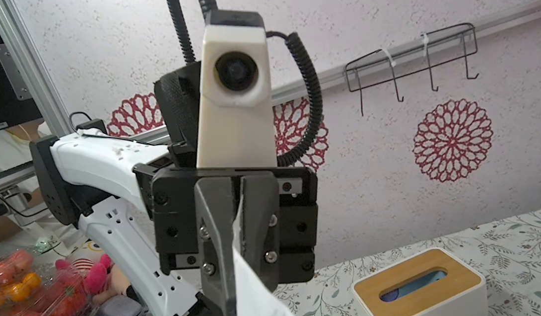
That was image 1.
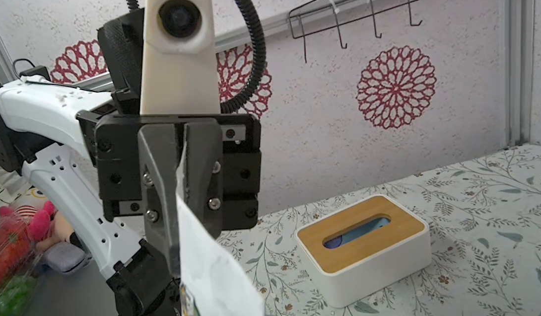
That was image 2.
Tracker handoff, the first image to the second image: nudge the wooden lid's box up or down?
Up
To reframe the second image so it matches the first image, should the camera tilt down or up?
Up
